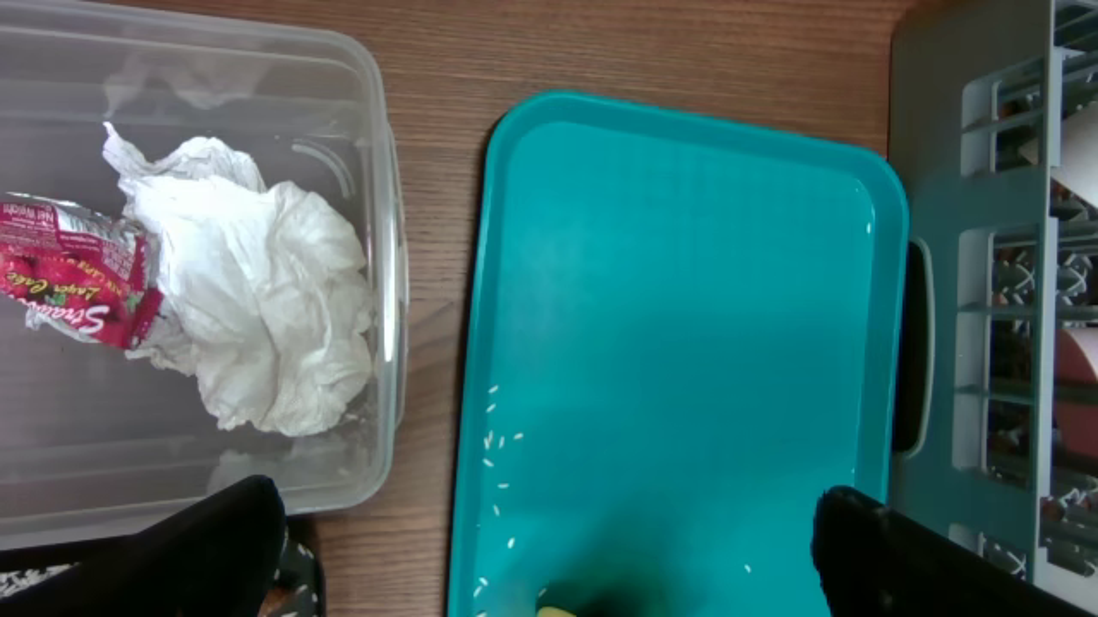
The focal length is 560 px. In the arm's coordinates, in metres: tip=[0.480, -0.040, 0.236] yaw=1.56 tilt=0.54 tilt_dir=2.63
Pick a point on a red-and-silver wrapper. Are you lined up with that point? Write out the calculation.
Red-and-silver wrapper: at (78, 281)
Spot straight below the gripper: (436, 370)
Offset right in the picture ≈ -0.165 m
Offset up in the picture ≈ 0.046 m
Picture right, in the arm's axes = (cos(yaw), sin(yaw)) = (cos(1.56), sin(1.56)) = (0.011, 1.000)
Picture up, in the arm's axes = (-sin(yaw), cos(yaw)) = (-1.000, 0.011)
Move = offset right * picture right + offset up * picture up = -0.165 * (0.011, 1.000) + 0.046 * (-1.000, 0.011) = (-0.048, -0.164) m
New position = tip + move = (0.480, -0.040) + (-0.048, -0.164) = (0.432, -0.204) m
Distance to move = sqrt((-0.048)^2 + (-0.164)^2) = 0.171 m
Lined up (within 0.02 m)? 0.171 >= 0.02, so no
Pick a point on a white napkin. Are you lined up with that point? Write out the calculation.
White napkin: at (273, 309)
Spot straight below the gripper: (436, 370)
Offset right in the picture ≈ -0.082 m
Offset up in the picture ≈ 0.035 m
Picture right, in the arm's axes = (cos(yaw), sin(yaw)) = (cos(1.56), sin(1.56)) = (0.011, 1.000)
Picture up, in the arm's axes = (-sin(yaw), cos(yaw)) = (-1.000, 0.011)
Move = offset right * picture right + offset up * picture up = -0.082 * (0.011, 1.000) + 0.035 * (-1.000, 0.011) = (-0.036, -0.082) m
New position = tip + move = (0.480, -0.040) + (-0.036, -0.082) = (0.444, -0.122) m
Distance to move = sqrt((-0.036)^2 + (-0.082)^2) = 0.090 m
Lined up (within 0.02 m)? 0.090 >= 0.02, so no
